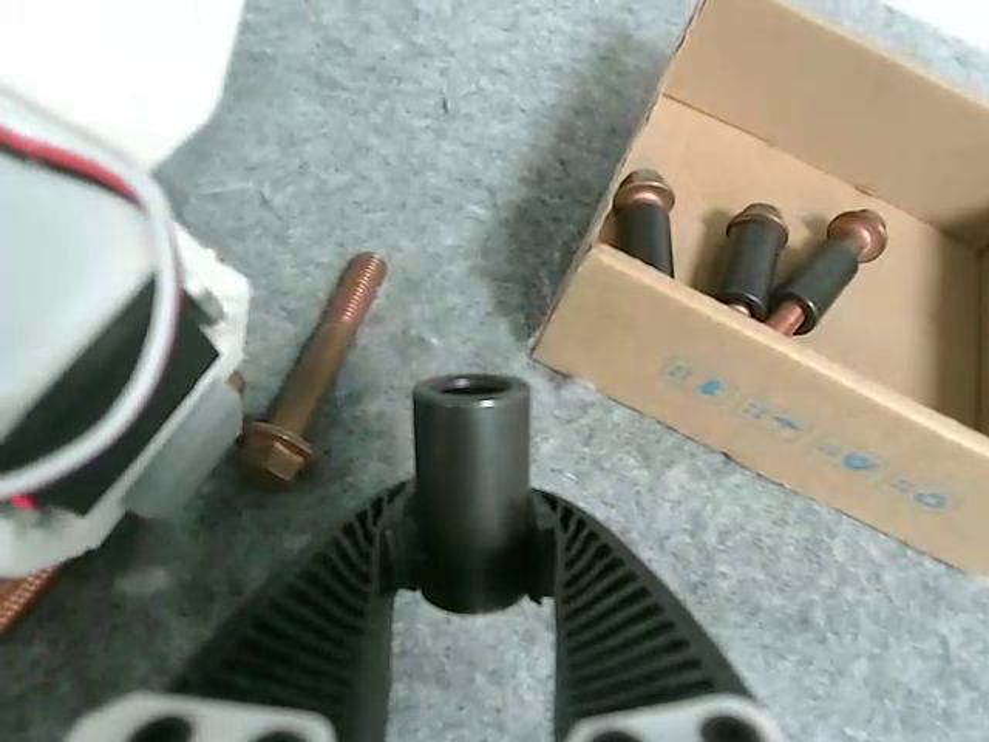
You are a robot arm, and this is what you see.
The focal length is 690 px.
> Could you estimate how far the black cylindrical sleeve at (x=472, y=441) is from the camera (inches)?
4.3 in
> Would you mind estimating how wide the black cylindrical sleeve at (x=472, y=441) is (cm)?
2.0 cm
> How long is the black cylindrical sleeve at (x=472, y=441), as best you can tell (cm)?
4.0 cm
